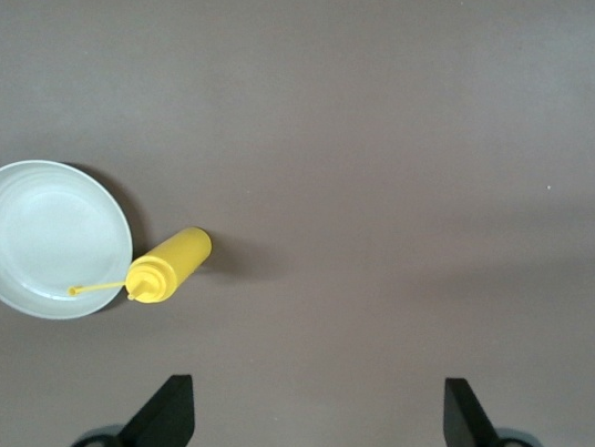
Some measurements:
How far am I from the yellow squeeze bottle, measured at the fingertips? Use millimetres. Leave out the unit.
294
